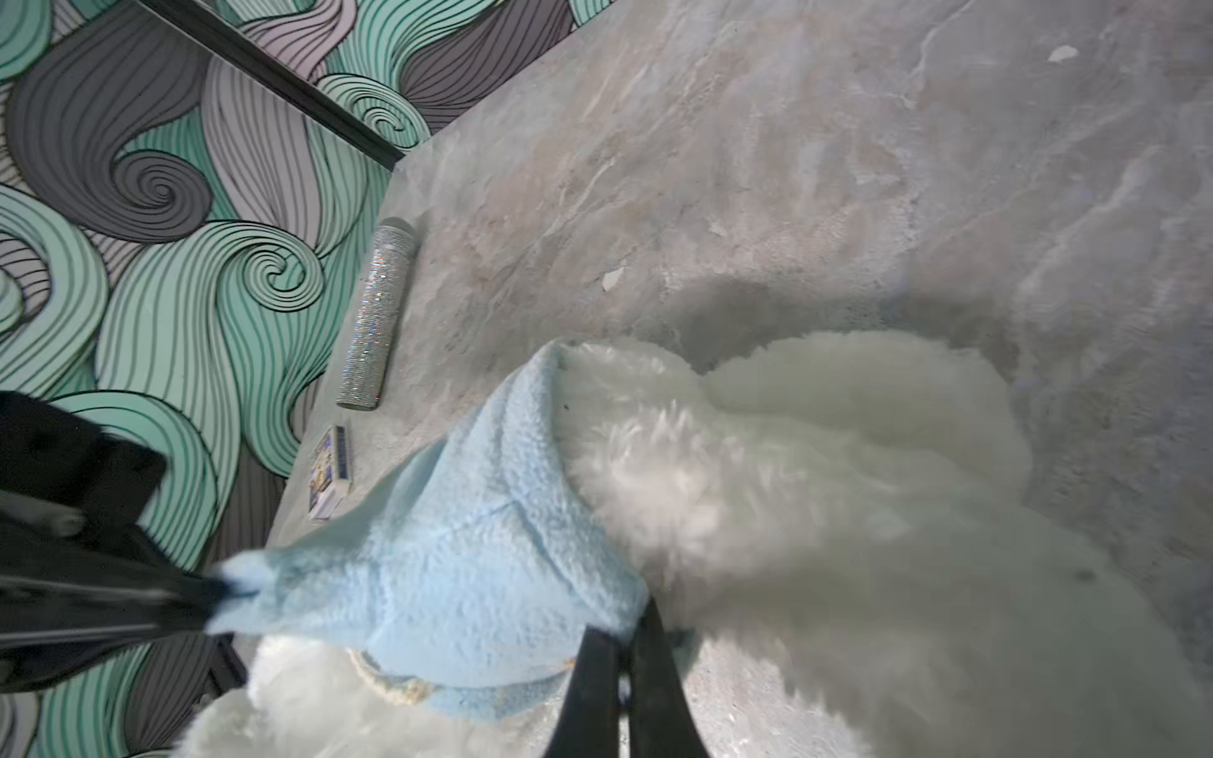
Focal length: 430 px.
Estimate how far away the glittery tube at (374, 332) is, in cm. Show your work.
Real size ≈ 22.0 cm
Edges: (356, 409), (400, 224)
Size in pixels = √((400 - 356)² + (409 - 224)²) = 190 px
Depth = focal length · real size / size in pixels = 430 · 22.0 / 190 = 49.8 cm
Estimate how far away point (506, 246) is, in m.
0.425
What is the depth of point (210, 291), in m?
0.587
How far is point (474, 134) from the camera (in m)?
0.563
